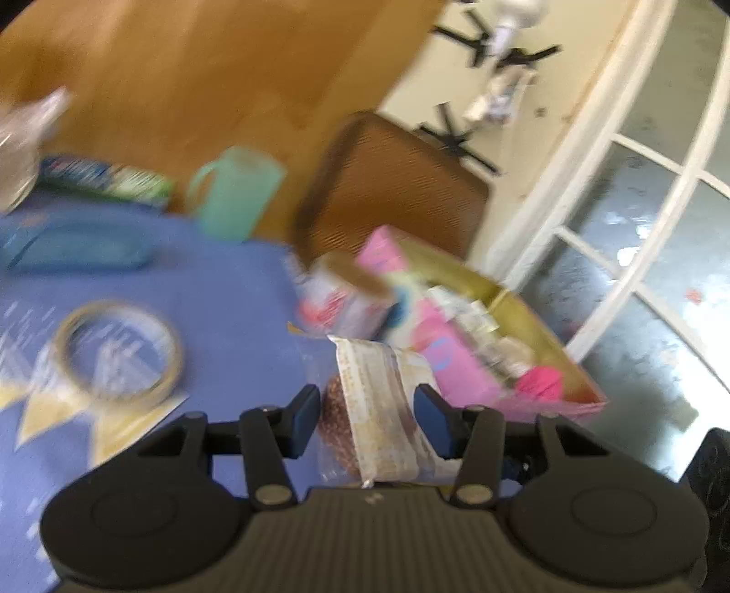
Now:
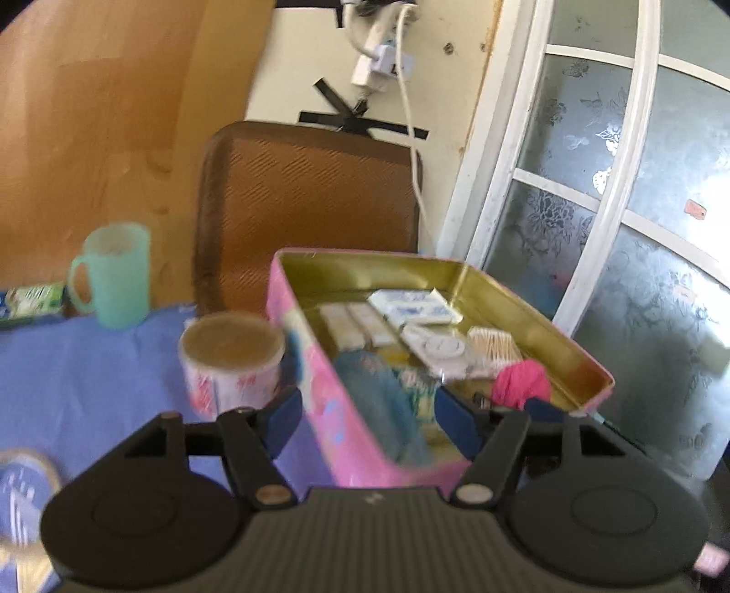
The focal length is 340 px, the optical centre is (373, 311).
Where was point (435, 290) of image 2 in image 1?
[479, 300]
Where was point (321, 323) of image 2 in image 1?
hidden
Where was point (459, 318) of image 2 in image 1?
[495, 327]
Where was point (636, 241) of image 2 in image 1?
[641, 309]
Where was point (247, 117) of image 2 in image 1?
[381, 109]
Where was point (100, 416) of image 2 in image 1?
[217, 302]
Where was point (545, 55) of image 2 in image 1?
[612, 142]
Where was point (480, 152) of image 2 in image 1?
[537, 203]
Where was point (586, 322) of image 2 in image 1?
[587, 360]
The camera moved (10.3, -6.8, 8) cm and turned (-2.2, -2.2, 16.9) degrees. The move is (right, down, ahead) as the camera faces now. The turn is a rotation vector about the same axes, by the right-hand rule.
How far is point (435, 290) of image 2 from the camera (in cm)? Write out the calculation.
Same point in image 1: (479, 300)
Lens distortion: small
Corrected for the turn = (479, 300) rotated by (2.2, 2.2, -16.9) degrees = (484, 254)
Disparity in x = 484 − 435 = 49 px
Pixels from centre = 484 − 373 = 111 px
Depth = (focal length × move right − pixels from centre × move ahead) / disparity = (340 × 10.3 − 111 × 8) / 49 = (3502 − 888) / 49 = 2614 / 49 = 53.3 cm
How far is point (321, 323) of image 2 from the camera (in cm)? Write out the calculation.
Same point in image 1: hidden, so can't triangulate
Estimated depth ≈ 36.3 cm
